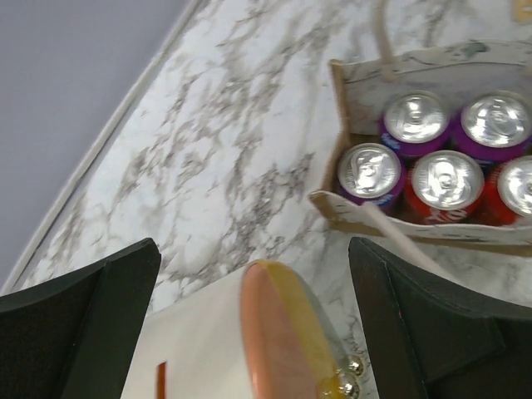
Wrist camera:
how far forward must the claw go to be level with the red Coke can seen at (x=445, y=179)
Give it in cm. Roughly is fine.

~11 cm

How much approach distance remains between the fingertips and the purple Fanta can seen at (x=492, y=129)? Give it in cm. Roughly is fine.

~14 cm

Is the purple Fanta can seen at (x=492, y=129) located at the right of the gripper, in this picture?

yep

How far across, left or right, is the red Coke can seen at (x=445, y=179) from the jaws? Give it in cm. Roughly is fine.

16 cm to the right

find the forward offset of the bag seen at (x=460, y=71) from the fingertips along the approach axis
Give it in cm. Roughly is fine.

~19 cm

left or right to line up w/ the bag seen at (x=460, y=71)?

right

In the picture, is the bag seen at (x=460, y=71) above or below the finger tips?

above

